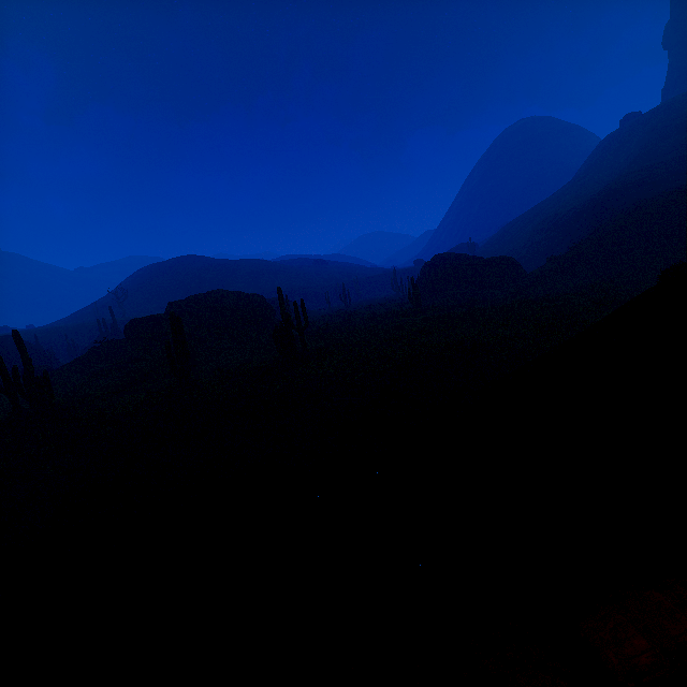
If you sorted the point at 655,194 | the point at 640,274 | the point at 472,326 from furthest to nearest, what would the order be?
1. the point at 655,194
2. the point at 640,274
3. the point at 472,326

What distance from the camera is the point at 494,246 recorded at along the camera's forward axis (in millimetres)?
72812

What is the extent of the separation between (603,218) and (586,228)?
2.04 m

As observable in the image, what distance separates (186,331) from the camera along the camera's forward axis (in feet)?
85.3

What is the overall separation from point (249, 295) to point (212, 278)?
2063 inches

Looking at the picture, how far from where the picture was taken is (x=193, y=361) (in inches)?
848

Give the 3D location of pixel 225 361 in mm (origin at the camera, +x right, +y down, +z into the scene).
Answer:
(-7427, 1119, 21703)

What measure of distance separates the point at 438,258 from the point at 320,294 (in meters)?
39.4

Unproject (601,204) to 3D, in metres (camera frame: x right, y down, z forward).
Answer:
(30.84, -16.60, 41.03)

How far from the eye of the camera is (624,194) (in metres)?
39.0

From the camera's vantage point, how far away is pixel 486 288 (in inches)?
1363

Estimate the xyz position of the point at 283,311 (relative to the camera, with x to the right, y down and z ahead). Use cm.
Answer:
(-303, -161, 1747)

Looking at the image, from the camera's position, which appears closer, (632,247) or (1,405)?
(1,405)

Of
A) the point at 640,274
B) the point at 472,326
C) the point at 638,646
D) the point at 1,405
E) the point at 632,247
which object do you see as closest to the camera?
the point at 638,646

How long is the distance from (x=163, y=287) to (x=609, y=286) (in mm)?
81531

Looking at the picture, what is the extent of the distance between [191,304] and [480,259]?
29.8 meters

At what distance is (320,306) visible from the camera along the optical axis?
237 feet

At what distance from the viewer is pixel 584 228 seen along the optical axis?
38906 mm

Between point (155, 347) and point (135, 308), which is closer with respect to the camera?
point (155, 347)

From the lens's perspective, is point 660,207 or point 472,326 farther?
point 660,207

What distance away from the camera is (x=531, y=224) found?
62.6 meters

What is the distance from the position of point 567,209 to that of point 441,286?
3174 centimetres

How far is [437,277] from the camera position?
37438mm
